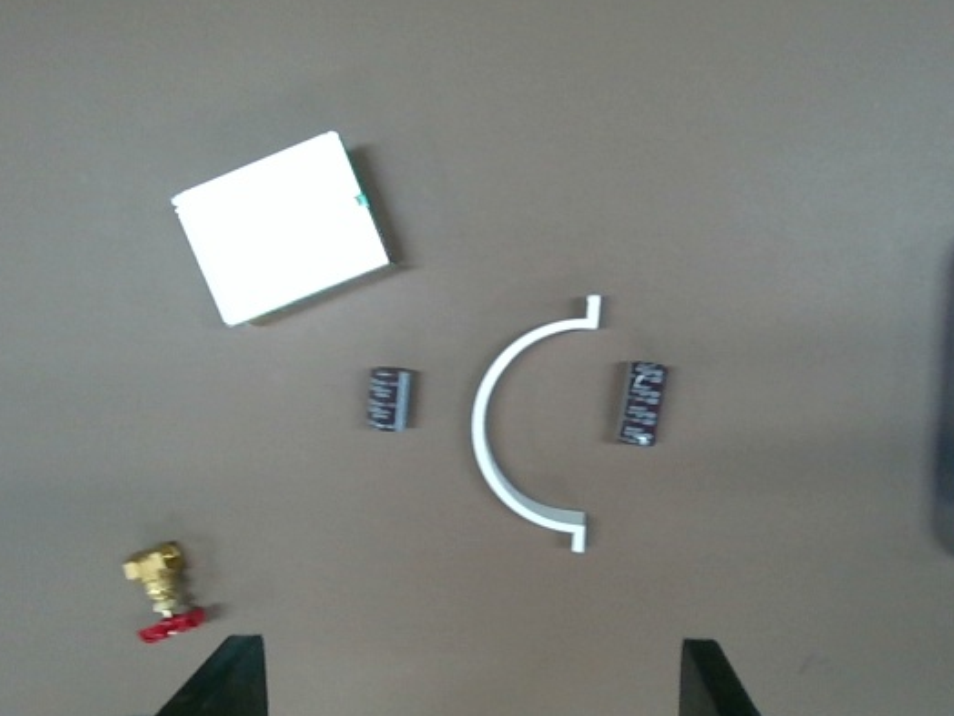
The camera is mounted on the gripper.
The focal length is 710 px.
side offset the white curved strip at column 558, row 520 (centimetres) ... 4.2 right
the white curved strip at column 558, row 520 camera depth (centimetres) ... 55.6
